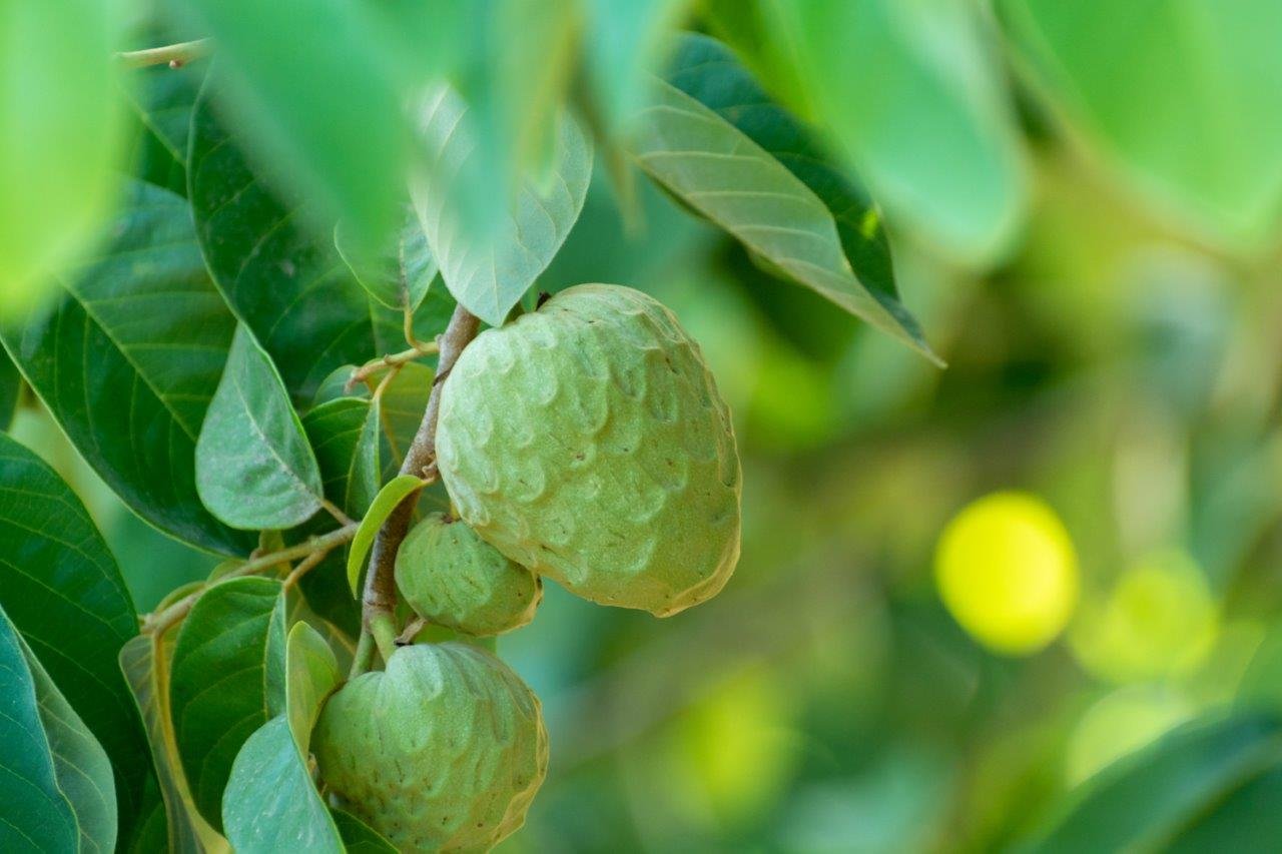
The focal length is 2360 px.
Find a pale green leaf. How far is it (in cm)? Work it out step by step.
Position in the image: (755, 201)
Opposite edges: (648, 106), (932, 355)
Size in pixels = sqrt((932 - 648)**2 + (355 - 106)**2) = 378 px
Real size ~ 10.8 cm
Distance from the camera = focal length * real size / size in pixels = 2360 * 10.8 / 378 = 67.4 cm
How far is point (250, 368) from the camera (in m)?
0.682
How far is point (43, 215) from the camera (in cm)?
42.1
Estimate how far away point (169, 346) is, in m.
0.717
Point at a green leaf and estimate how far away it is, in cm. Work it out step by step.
Position in the image: (279, 267)
Opposite edges: (192, 115), (347, 361)
Size in pixels = sqrt((347 - 192)**2 + (361 - 115)**2) = 291 px
Real size ~ 8.6 cm
Distance from the camera = focal length * real size / size in pixels = 2360 * 8.6 / 291 = 69.7 cm
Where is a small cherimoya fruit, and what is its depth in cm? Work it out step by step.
Position in the image: (596, 452)
Opposite edges: (504, 325), (706, 598)
Size in pixels = sqrt((706 - 504)**2 + (598 - 325)**2) = 340 px
Real size ~ 9.0 cm
Distance from the camera = focal length * real size / size in pixels = 2360 * 9.0 / 340 = 62.5 cm
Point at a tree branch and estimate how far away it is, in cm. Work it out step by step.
Position in the image: (415, 467)
Opposite edges: (369, 631), (463, 308)
Size in pixels = sqrt((463 - 369)**2 + (631 - 308)**2) = 336 px
Real size ~ 9.5 cm
Distance from the camera = focal length * real size / size in pixels = 2360 * 9.5 / 336 = 66.7 cm
